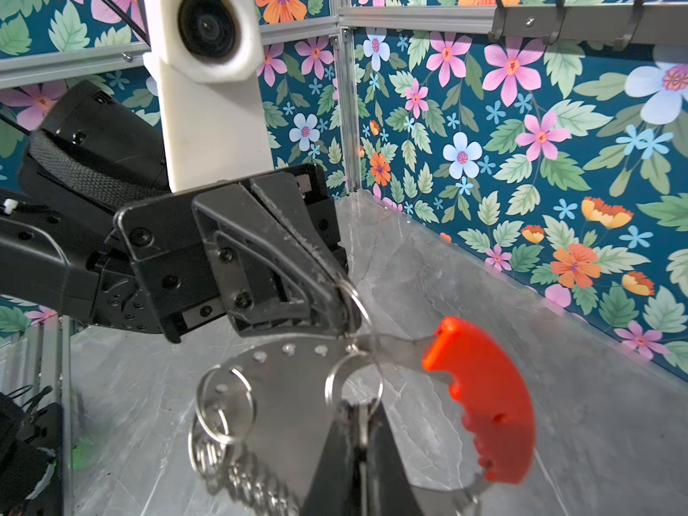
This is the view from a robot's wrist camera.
From where this photo was taken, how far away is the surface at (556, 339)?
A: 913mm
B: 463mm
C: 119mm
D: 235mm
Answer:
B: 463mm
Depth to the surface at (526, 203), please.
A: 502mm
B: 1351mm
C: 306mm
D: 824mm
Answer:
A: 502mm
If I'm looking through this camera, how far away is the surface at (649, 252)?
A: 386mm
B: 699mm
C: 117mm
D: 213mm
Answer:
A: 386mm
Any idea how far the surface at (336, 128) is from the surface at (556, 339)?
A: 1040mm
B: 685mm
Answer:
B: 685mm
Let me check the distance from the surface at (14, 448) to the surface at (649, 252).
A: 865mm
B: 4061mm
C: 1874mm
Answer:
A: 865mm
Need to know the nearer one: the surface at (264, 176) or the surface at (336, 128).
A: the surface at (264, 176)
B: the surface at (336, 128)
Answer:
A: the surface at (264, 176)
What's the distance from my viewpoint to the surface at (14, 448)?
A: 55mm
B: 105mm
C: 385mm
D: 202mm
Answer:
C: 385mm
